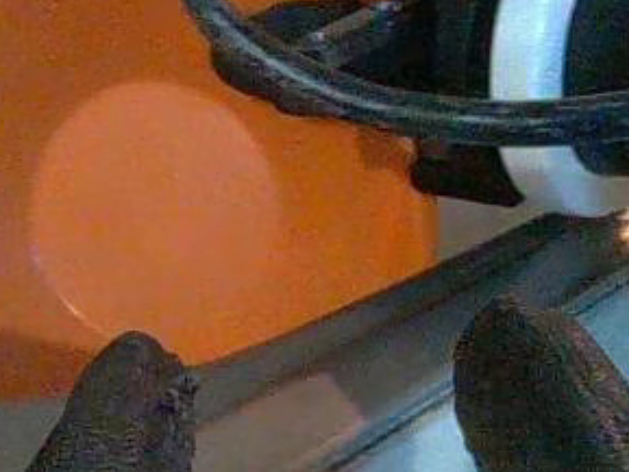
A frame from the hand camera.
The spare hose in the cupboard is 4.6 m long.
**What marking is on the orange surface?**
A lighter round patch

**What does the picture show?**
A close-up from a gripper with two dark fingertips in front of a grey bar-like piece, with an orange surface, a black cable and a white-and-black object behind it.

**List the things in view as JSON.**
["orange surface", "black cable", "white-and-black object", "grey bar-like piece", "two dark gripper fingertips"]

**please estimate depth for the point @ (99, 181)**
Roughly 0.259 meters from the viewpoint.

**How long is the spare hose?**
4.6 m

